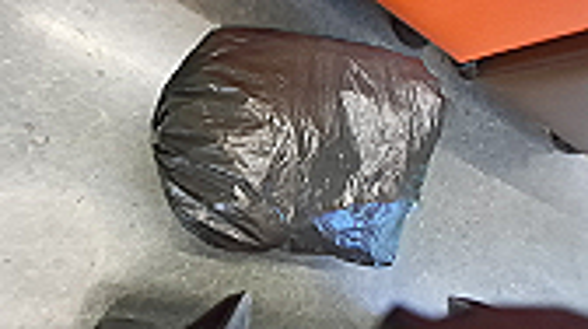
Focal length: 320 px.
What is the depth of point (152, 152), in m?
0.45
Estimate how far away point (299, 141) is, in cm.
32.5
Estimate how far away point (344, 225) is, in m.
0.36
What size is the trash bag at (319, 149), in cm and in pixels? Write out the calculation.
Actual span ≈ 30.2 cm
Opposite edges: (157, 126), (424, 164)
Span in the image = √((424 - 157)² + (164 - 126)²) = 270 px
